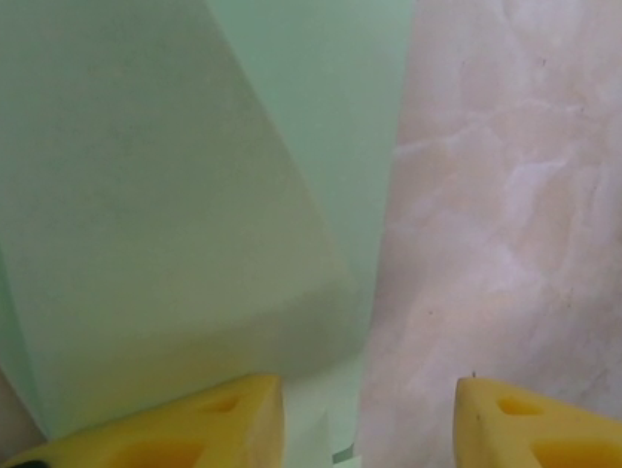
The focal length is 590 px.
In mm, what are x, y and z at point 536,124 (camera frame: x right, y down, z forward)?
(48, -23, 119)

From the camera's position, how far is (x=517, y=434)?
0.071 metres

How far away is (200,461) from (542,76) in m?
0.096

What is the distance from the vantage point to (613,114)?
137mm

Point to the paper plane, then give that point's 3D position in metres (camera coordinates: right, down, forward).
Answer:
(195, 125), at (-0.014, -0.014, 0.075)

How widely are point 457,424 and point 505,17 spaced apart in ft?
0.239

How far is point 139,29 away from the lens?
0.221 ft

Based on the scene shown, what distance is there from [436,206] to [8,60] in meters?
0.073

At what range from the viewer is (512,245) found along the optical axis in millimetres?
126

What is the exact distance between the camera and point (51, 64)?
0.210ft

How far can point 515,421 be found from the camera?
74 mm

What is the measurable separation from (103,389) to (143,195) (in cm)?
2.6

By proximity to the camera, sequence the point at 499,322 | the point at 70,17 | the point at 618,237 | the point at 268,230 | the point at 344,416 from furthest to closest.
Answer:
the point at 618,237 → the point at 499,322 → the point at 344,416 → the point at 268,230 → the point at 70,17

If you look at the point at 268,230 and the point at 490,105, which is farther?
the point at 490,105

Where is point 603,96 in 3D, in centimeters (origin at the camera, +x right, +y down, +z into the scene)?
(7.0, -3.3, 13.2)

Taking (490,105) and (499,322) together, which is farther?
(499,322)

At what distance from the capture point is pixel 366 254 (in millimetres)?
99

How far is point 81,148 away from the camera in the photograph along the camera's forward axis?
0.068 meters
